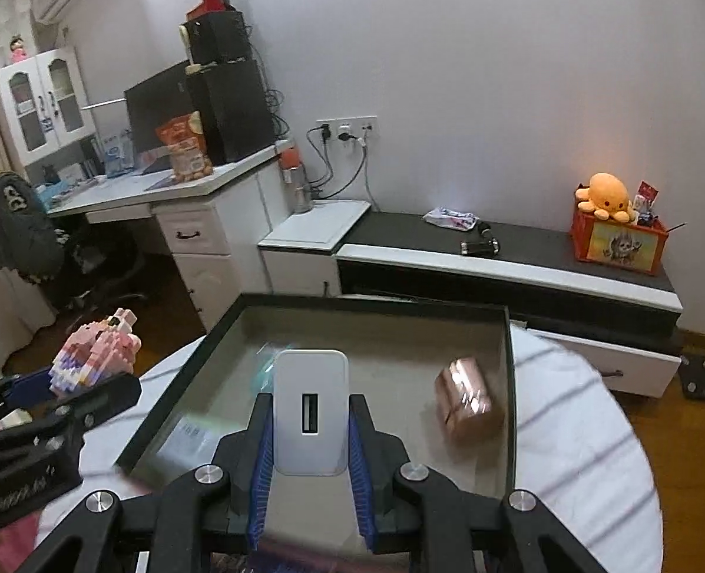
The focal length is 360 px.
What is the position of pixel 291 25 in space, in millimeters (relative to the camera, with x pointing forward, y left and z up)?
(1106, 191, 996)

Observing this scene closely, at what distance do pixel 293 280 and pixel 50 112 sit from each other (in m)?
1.92

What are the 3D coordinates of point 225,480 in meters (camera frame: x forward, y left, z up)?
(0.067, 0.027, -0.042)

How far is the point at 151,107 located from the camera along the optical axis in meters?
1.34

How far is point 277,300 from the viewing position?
37.5 centimetres

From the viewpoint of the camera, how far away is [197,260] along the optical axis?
1.22 m

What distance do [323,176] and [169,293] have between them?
1133mm

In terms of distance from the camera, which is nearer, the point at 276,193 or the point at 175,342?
the point at 276,193

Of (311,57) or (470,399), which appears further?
(311,57)

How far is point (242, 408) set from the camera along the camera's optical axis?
315 millimetres

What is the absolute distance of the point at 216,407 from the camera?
0.32 meters

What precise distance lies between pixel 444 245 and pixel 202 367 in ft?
3.17

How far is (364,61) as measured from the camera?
1.12m

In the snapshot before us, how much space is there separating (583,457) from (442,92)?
119.0 cm

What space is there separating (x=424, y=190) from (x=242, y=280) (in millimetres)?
753

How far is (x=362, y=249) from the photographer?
1199mm

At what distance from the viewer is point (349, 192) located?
1.46 meters

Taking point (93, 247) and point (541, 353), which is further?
point (93, 247)

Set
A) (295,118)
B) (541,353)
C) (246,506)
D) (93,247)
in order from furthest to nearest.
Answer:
(93,247), (295,118), (541,353), (246,506)

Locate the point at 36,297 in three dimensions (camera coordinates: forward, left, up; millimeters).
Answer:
(1715, 2056, -28)

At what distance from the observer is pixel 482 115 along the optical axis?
43.01 inches

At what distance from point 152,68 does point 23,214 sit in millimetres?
963

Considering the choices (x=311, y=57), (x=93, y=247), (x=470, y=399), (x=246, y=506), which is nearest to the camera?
(x=246, y=506)
